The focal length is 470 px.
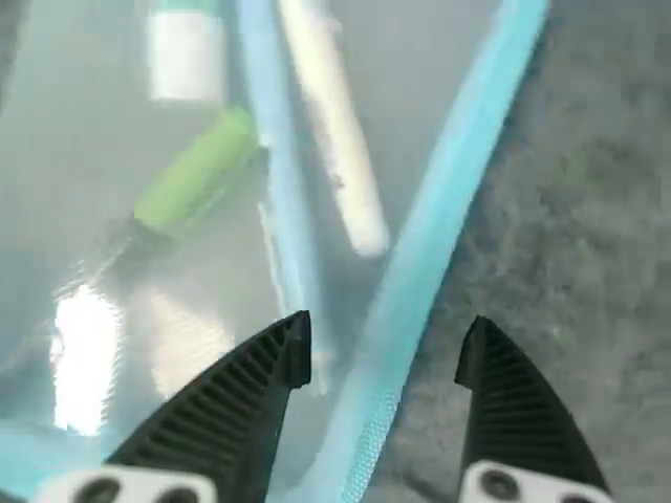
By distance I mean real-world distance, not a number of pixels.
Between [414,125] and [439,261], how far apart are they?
44 millimetres

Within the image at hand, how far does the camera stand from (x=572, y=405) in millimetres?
147

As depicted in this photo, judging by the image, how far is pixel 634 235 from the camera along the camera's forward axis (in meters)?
0.141

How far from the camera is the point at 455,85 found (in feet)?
0.474

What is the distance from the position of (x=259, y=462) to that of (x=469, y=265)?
85 mm

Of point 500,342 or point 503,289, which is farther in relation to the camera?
point 503,289

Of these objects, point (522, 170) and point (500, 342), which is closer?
point (500, 342)

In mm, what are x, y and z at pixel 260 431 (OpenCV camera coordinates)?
(-17, 35, 93)

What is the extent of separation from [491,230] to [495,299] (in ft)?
0.070

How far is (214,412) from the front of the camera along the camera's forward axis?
0.305 feet

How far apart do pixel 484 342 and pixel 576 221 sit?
2.08 inches

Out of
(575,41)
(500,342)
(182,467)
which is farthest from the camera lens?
(575,41)

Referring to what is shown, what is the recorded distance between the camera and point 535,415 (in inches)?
3.63

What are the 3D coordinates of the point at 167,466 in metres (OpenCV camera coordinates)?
(-0.029, 0.036, 0.078)

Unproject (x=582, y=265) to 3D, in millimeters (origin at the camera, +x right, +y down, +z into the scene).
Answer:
(72, 4, 143)

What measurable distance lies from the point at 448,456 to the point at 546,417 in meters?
0.069

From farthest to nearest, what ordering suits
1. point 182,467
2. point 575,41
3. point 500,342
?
point 575,41, point 500,342, point 182,467

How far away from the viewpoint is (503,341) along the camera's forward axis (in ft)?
0.385

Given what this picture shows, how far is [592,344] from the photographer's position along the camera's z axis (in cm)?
14.5

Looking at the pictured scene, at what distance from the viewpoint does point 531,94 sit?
0.140 m

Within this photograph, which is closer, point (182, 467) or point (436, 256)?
point (182, 467)

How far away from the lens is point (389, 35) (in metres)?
0.146

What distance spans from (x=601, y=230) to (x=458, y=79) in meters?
0.062
